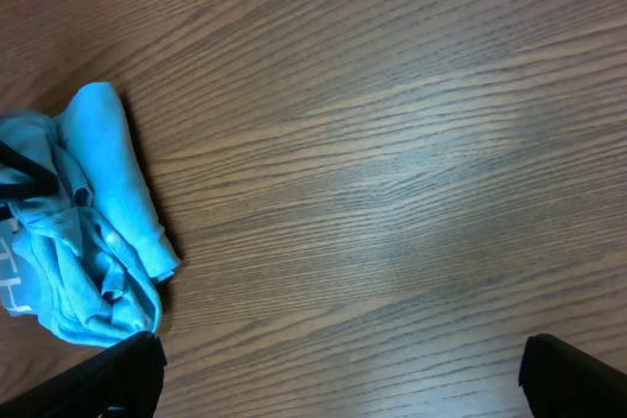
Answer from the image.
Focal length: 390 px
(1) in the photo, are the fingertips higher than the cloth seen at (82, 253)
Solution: No.
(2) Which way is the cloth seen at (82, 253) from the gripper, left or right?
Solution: Easy: left.
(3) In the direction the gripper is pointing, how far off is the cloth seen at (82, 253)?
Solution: 19.7 cm or so.
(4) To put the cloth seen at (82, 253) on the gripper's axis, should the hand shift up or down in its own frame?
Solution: You'd move down.
